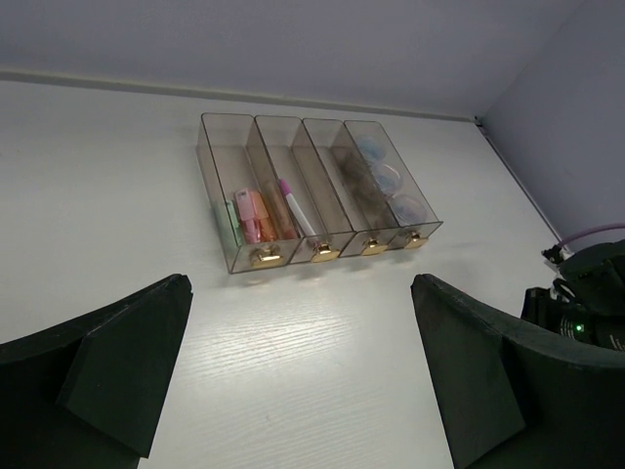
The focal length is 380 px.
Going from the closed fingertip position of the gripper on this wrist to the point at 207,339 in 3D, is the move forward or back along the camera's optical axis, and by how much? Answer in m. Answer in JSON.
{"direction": "forward", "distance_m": 0.266}

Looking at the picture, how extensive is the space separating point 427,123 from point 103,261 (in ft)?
2.282

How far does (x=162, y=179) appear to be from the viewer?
510 millimetres

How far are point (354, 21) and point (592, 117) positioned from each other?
51.8 cm

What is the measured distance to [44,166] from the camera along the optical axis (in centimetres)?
45.8

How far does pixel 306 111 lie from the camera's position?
0.724 m

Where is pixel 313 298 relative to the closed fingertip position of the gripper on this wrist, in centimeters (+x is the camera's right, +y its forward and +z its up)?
(0.4, 34.3, -5.9)

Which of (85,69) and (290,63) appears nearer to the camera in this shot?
(85,69)

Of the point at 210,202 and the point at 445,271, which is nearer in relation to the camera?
the point at 210,202

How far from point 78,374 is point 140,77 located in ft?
2.124

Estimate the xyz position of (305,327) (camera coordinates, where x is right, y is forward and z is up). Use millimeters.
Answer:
(-12, 465, -107)

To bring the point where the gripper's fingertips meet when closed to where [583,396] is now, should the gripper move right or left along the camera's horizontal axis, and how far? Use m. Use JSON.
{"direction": "right", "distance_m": 0.045}

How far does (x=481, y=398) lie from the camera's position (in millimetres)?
90

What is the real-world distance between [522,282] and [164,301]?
671mm

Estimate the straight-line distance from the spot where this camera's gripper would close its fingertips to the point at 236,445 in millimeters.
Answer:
295

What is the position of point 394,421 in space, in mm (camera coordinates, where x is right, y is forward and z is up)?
(91, 439, -210)

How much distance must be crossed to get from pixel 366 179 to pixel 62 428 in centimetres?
55.4

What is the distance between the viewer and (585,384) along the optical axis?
0.177 ft

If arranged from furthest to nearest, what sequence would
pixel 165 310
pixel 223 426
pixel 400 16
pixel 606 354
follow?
pixel 400 16 > pixel 223 426 > pixel 165 310 > pixel 606 354

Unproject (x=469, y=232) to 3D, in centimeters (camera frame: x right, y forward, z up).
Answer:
(27.5, 68.0, 1.4)

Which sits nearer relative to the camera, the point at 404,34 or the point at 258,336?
the point at 258,336

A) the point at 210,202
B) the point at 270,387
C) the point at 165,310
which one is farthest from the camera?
the point at 210,202

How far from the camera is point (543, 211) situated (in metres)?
0.851

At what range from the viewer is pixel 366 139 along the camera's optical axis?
2.088ft

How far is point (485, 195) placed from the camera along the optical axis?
2.498ft

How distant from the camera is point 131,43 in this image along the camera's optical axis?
56.5 cm

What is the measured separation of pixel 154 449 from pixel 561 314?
463mm
